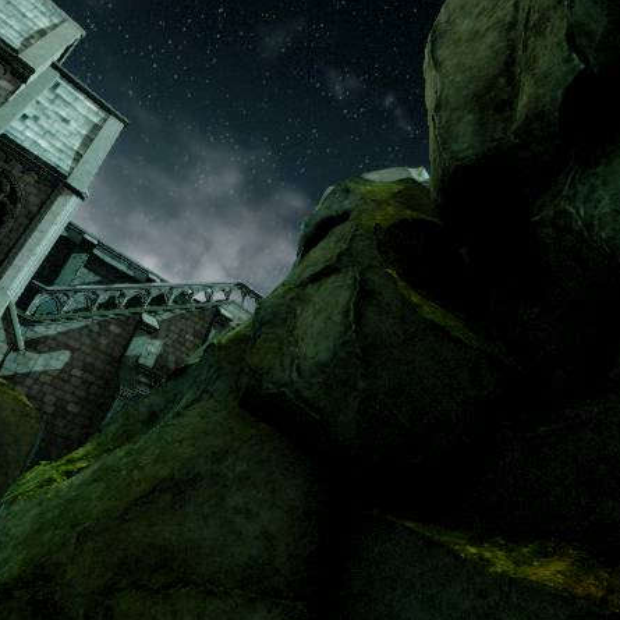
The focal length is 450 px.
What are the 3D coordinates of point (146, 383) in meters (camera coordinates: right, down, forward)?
(-6.87, 3.23, 19.60)

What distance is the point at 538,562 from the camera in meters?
2.83

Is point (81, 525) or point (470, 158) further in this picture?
point (470, 158)

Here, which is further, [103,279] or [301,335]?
[103,279]

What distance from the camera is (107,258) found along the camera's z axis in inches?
905

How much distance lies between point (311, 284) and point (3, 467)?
11424 millimetres

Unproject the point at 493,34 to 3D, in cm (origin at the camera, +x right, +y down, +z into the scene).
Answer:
(275, -405, 670)

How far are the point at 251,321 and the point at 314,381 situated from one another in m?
2.50

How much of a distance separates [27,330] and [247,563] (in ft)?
56.0

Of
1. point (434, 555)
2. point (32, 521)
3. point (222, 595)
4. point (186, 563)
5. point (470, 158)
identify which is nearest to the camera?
point (434, 555)

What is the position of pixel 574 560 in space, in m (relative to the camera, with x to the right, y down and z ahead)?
(1.83, 1.73, 2.79)

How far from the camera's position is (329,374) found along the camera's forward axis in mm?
4911

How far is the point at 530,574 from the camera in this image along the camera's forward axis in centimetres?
264

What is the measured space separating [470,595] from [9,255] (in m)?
19.3

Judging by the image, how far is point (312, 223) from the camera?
938cm

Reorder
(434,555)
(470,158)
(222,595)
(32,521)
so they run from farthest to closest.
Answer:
(470,158) > (32,521) > (222,595) > (434,555)

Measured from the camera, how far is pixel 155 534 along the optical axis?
14.9 feet

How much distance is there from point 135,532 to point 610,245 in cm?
548

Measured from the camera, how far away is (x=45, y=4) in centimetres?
2257

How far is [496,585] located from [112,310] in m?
20.2

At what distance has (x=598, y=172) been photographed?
4.65 meters

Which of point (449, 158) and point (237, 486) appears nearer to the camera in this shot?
point (237, 486)

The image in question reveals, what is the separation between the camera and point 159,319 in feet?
70.7
